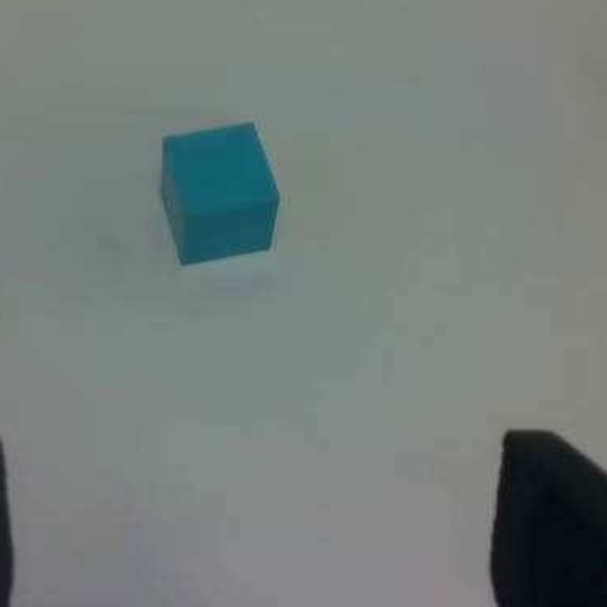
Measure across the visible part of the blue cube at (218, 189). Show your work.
Physical span ≈ 5.5 cm
Opposite edges: (208, 130), (231, 256)
Span in pixels = √((231 − 208)² + (256 − 130)²) = 128 px
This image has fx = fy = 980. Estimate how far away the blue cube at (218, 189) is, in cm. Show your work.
Distance = focal length × physical span / span in pixels = 980 × 5.5 / 128 = 42.1 cm
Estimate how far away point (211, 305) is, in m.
0.417
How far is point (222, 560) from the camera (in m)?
0.357
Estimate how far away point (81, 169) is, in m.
0.452
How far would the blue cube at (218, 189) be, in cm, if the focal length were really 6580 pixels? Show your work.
Distance = focal length × physical span / span in pixels = 6580 × 5.5 / 128 = 282.7 cm
